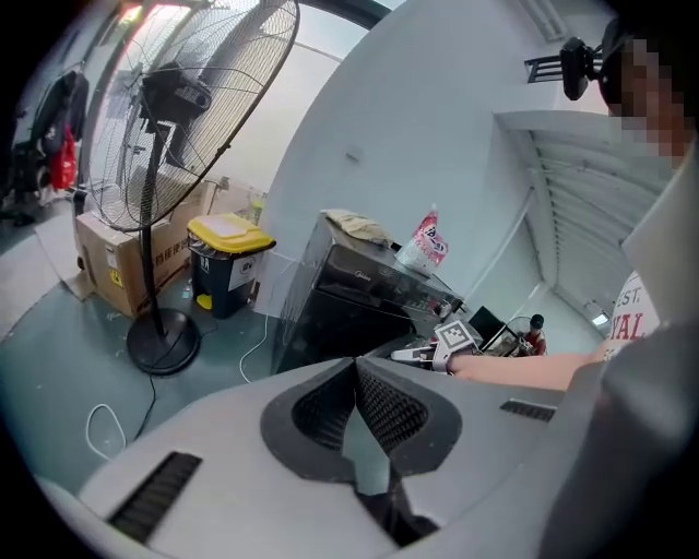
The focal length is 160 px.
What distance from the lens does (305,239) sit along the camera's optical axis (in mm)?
1046

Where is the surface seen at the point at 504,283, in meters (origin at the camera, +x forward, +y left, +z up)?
(2.195, -2.586, -0.106)

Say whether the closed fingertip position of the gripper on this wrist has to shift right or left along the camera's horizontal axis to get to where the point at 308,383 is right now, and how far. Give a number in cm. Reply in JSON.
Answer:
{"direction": "left", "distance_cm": 2.9}

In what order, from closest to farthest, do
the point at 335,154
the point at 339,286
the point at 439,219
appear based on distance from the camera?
the point at 339,286 → the point at 335,154 → the point at 439,219

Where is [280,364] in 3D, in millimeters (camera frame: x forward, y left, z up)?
(560, 273, -335)

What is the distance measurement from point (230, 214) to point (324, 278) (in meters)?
0.94

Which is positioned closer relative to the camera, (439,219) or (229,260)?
(229,260)

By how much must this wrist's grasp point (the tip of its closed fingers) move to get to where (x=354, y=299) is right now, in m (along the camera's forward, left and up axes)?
(0.348, -0.001, -0.010)

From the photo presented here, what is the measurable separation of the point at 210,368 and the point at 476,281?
2607mm

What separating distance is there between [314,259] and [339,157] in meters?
0.74

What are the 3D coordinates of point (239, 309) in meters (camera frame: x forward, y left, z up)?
(0.997, 0.768, -0.224)

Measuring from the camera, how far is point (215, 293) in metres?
0.76

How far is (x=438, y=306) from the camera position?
1.850 ft

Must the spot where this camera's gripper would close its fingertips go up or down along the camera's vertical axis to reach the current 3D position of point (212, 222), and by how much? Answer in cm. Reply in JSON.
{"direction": "up", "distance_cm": 34.4}

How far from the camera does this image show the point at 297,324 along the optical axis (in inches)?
18.57

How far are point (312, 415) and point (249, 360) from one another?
970mm

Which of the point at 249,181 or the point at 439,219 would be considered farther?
the point at 439,219

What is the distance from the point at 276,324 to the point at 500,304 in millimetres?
3680

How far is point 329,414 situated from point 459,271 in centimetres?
193.6

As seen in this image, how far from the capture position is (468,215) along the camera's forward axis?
126.5 cm

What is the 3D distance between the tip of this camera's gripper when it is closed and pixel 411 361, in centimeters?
29.9

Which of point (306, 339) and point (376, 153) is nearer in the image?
point (306, 339)

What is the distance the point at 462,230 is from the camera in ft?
4.39

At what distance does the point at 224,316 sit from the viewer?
0.85m

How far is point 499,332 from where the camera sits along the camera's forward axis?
2.10m

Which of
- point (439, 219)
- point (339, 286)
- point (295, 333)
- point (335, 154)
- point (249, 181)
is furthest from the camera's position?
point (439, 219)

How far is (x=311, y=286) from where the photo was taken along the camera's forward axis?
16.65 inches
